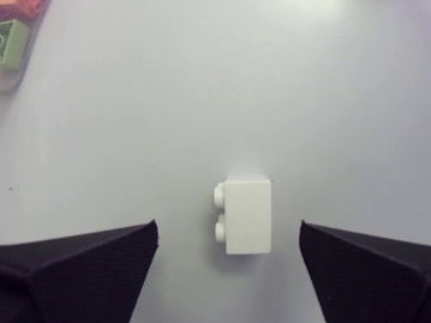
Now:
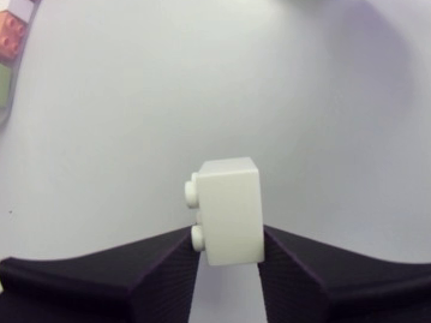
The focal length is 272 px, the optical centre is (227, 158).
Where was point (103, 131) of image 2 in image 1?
[128, 107]
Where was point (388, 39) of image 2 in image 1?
out of view
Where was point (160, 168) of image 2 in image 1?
[191, 158]
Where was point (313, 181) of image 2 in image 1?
[366, 193]
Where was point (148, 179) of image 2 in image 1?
[175, 169]
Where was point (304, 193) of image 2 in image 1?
[354, 205]
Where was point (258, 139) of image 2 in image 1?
[311, 137]
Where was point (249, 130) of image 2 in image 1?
[301, 124]
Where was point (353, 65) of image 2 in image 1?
[416, 68]
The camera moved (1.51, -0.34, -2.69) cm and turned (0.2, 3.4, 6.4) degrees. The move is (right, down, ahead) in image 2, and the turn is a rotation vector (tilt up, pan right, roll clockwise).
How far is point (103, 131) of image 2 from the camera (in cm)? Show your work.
Same point in image 1: (128, 107)
Lens distortion: too large to triangulate
Depth by eye ≈ 16.6 cm
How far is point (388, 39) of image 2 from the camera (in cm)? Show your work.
Same point in image 1: out of view, so can't triangulate
Depth by eye ≈ 16.7 cm
